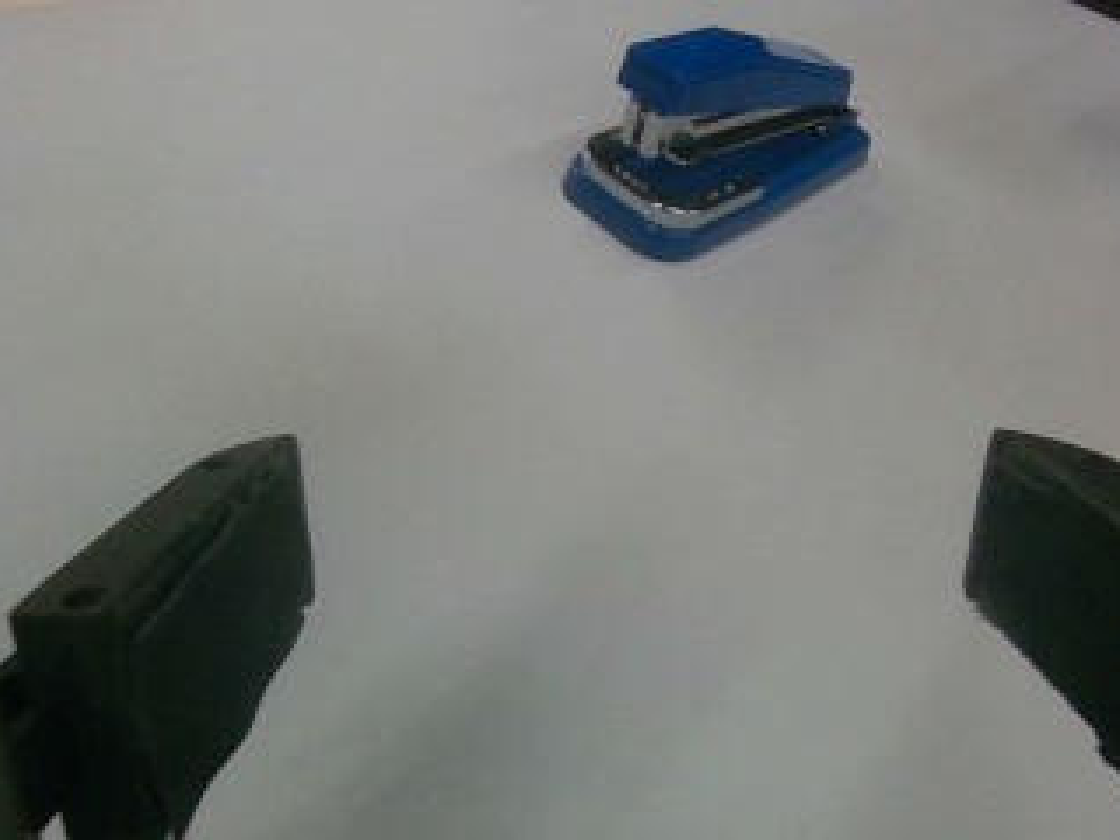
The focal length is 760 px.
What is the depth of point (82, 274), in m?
0.21
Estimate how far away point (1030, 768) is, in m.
0.16
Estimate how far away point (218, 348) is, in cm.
20.0
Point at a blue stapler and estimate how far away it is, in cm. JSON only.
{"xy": [740, 134], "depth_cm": 26.4}
